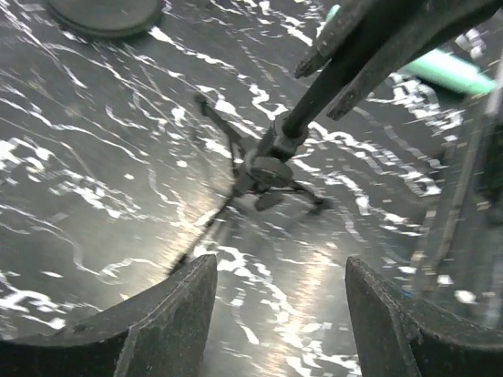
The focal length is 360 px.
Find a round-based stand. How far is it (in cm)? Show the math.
Location: (96, 18)
Edge pixels: (56, 19), (159, 19)
Span in pixels = 159 − 56 = 103 px
Physical span ≈ 9.8 cm
Depth = focal length × physical span ÷ span in pixels = 360 × 9.8 ÷ 103 = 34.3 cm
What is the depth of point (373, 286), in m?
0.107
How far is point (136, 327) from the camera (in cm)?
7.5
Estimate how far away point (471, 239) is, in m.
0.410
